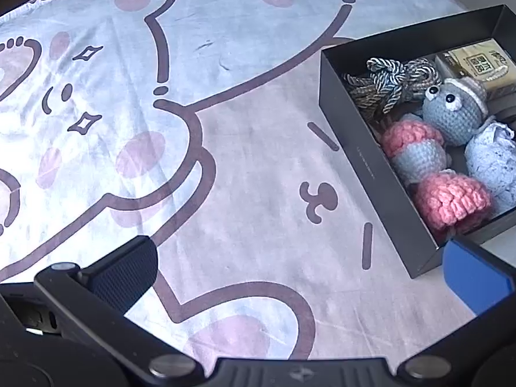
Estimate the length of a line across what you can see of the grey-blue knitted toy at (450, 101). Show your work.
Physical span ≈ 5.0 cm
Edges: (434, 85), (478, 129)
Apparent span = √((478 − 434)² + (129 − 85)²) = 62 px
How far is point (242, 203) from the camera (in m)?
0.333
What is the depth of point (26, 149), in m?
0.364
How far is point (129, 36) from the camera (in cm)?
44.4
